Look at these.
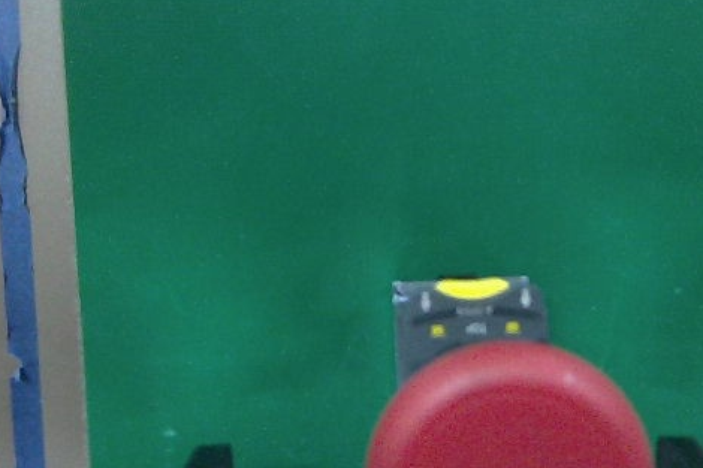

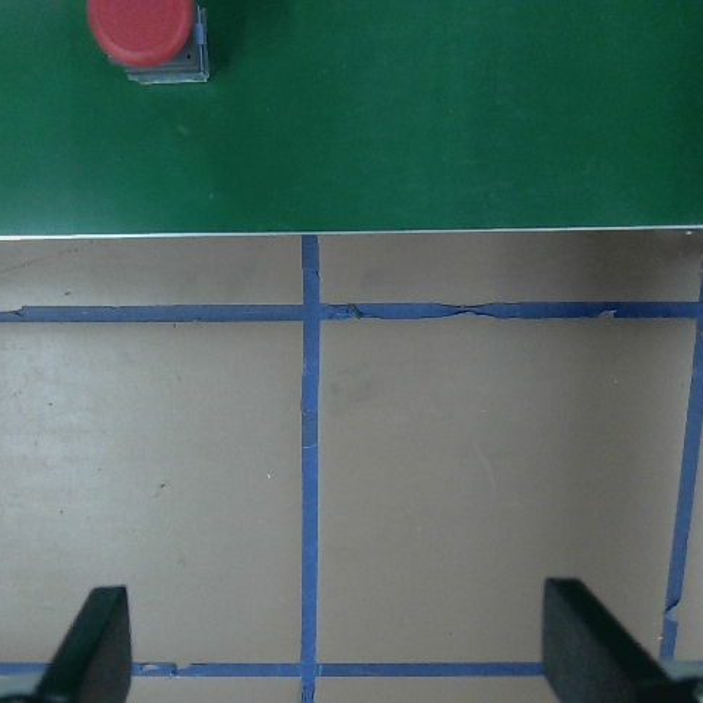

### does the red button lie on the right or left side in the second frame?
left

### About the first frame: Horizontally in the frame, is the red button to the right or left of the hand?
right

